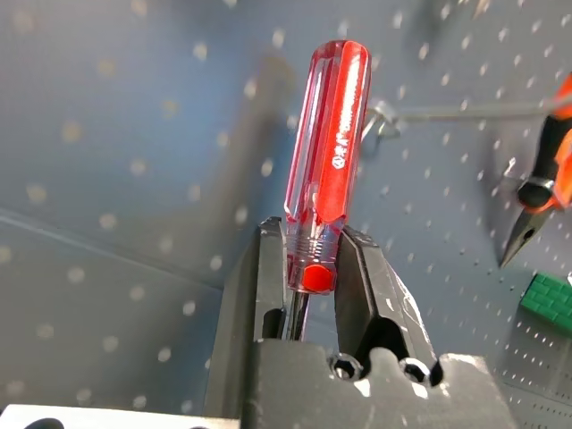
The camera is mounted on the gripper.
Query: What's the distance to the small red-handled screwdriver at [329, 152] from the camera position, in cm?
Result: The camera is 16.8 cm from the small red-handled screwdriver at [329, 152].
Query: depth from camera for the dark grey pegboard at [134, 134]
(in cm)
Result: 14.4 cm, roughly.
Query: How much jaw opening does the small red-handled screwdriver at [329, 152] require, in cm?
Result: Just about 3.2 cm.
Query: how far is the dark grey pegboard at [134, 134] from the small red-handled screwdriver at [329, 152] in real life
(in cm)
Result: It comes to 8.6 cm.
